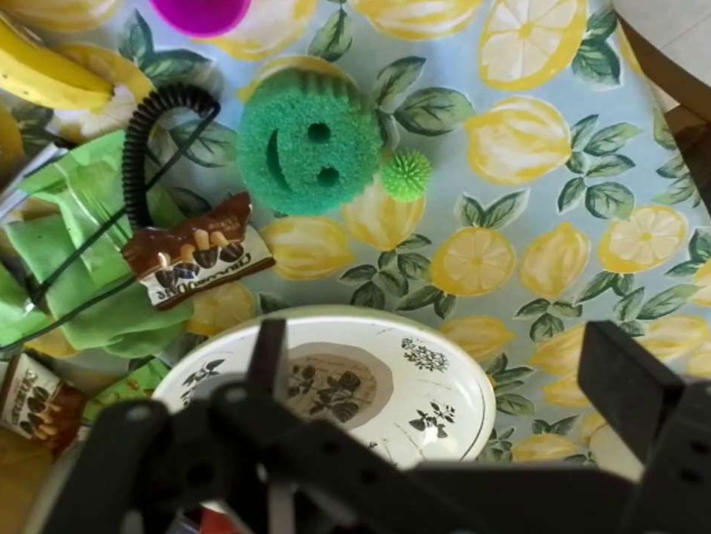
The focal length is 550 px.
Query: How wide should I open the fingers to get around the small bright green spiky ball located at (406, 176)? Reply in plain English.
Result: 37 mm or so.
Query: the round green smiley sponge located at (306, 143), width
Reply in plain English.
Result: Roughly 97 mm.
